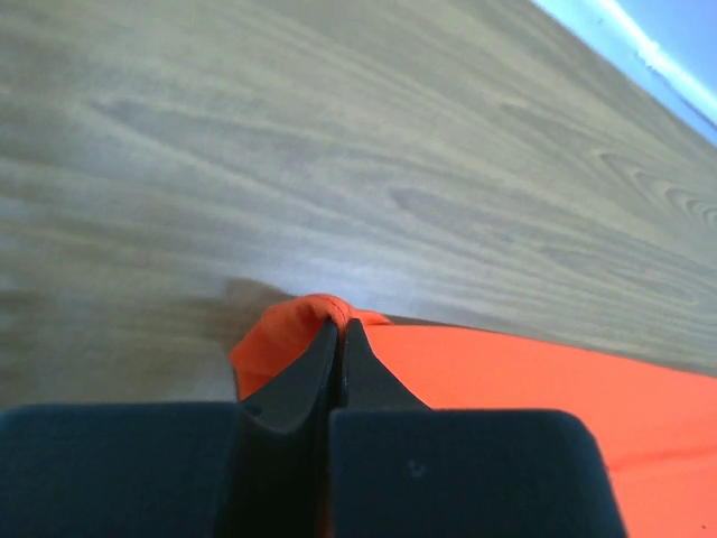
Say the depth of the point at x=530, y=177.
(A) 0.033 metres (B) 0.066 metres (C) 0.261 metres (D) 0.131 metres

C

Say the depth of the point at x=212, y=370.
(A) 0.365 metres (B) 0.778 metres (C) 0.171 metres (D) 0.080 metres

C

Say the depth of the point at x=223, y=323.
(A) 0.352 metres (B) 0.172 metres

B

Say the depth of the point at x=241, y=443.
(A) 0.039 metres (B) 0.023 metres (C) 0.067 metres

A

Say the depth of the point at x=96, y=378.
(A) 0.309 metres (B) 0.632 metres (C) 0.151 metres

C

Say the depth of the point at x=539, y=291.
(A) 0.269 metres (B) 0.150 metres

A

